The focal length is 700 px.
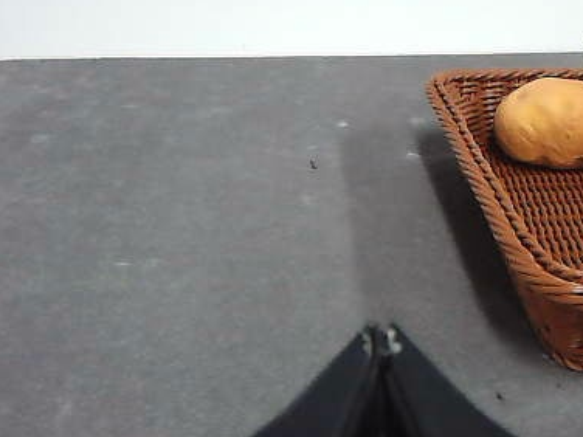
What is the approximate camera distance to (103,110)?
62.6 centimetres

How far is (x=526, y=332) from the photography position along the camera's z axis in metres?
0.34

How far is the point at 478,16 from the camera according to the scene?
0.76 metres

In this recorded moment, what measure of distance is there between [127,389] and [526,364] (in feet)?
0.59

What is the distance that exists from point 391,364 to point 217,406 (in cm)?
21.2

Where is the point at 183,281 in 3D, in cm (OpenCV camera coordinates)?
(-5.8, 3.4, 39.4)

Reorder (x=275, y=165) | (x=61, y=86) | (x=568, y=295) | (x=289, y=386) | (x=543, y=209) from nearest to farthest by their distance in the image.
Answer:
1. (x=568, y=295)
2. (x=289, y=386)
3. (x=543, y=209)
4. (x=275, y=165)
5. (x=61, y=86)

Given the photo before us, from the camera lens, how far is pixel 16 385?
328mm

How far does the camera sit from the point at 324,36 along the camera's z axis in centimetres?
75.7

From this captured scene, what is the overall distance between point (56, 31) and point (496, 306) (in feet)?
1.85

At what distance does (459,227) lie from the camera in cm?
43.3

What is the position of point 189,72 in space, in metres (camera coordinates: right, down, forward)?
(-0.100, -0.147, 0.721)

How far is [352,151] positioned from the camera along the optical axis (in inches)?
21.22

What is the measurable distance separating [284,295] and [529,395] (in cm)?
13.7

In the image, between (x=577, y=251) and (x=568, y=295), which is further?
(x=577, y=251)

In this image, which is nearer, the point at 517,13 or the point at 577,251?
the point at 577,251

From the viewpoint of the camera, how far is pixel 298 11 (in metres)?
0.74

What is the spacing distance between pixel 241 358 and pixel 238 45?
491mm

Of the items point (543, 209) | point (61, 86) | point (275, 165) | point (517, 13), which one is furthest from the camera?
point (517, 13)

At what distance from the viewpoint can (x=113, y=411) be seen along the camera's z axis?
0.31 meters

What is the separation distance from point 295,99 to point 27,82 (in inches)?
10.03

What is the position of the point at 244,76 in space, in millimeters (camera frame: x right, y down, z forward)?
(-46, -140, 703)

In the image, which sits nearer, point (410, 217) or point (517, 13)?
point (410, 217)
